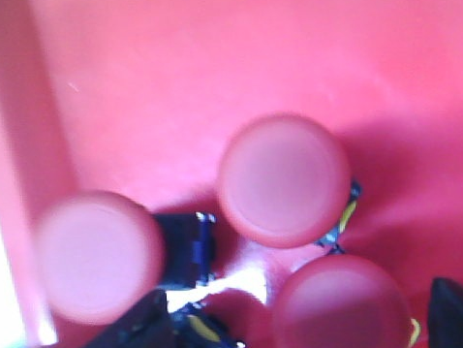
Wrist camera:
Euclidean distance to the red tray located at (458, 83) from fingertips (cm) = 14.0
